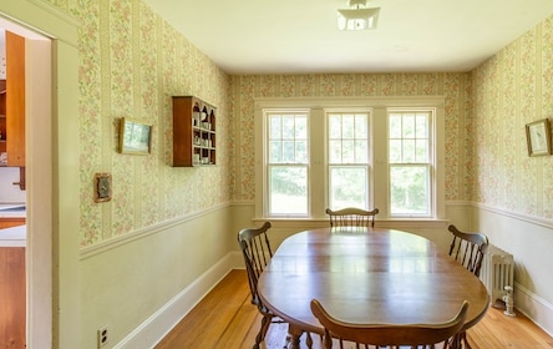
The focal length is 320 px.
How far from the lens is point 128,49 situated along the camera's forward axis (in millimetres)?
2348

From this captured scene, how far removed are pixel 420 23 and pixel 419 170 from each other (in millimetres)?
1930

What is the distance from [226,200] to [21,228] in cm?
214

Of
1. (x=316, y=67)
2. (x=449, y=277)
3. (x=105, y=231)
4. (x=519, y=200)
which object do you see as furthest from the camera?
(x=316, y=67)

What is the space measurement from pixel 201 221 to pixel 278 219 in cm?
104

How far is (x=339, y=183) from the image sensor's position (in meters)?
4.07

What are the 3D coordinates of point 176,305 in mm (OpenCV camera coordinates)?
(-824, 1128, 2869)

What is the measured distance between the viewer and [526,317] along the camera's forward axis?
2490 millimetres

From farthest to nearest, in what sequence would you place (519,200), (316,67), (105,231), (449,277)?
(316,67), (519,200), (105,231), (449,277)

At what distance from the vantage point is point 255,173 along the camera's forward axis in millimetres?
4236

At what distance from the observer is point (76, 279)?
1.85 meters

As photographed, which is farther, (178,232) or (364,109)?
(364,109)

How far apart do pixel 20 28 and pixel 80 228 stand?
969mm

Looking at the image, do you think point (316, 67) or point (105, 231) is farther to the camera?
point (316, 67)

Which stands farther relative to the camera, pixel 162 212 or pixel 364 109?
pixel 364 109

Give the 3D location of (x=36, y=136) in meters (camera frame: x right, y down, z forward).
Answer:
(-1.13, -0.18, 1.77)

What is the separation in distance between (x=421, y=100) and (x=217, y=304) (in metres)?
3.28

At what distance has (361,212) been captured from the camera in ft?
10.6

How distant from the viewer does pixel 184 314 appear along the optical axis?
9.85ft

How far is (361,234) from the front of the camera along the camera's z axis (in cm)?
265

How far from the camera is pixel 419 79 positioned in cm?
384

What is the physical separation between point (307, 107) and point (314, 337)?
267 centimetres

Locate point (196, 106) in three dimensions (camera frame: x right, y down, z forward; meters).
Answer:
(-0.68, -0.60, 3.05)
